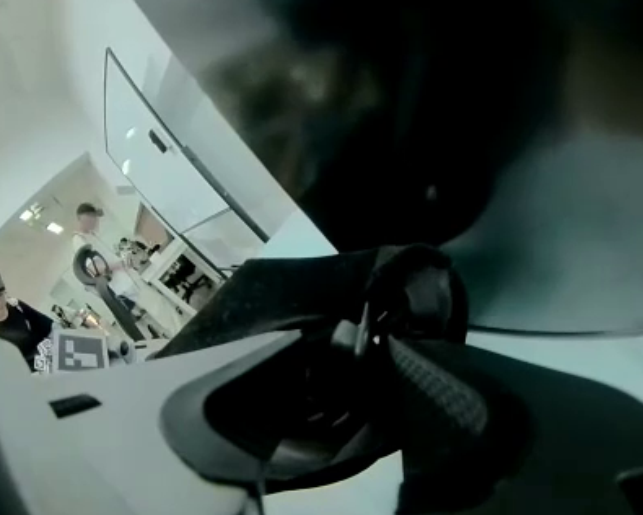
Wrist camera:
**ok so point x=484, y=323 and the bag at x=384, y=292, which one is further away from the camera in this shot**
Point x=484, y=323 is the farther one.

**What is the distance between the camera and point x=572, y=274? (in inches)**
Looks like 3.3in.

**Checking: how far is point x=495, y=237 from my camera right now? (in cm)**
Roughly 9.7cm from the viewpoint.

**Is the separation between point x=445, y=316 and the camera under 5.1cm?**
no

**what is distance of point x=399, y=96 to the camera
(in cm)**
The camera is 7.1cm from point x=399, y=96.

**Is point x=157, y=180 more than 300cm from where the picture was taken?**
no

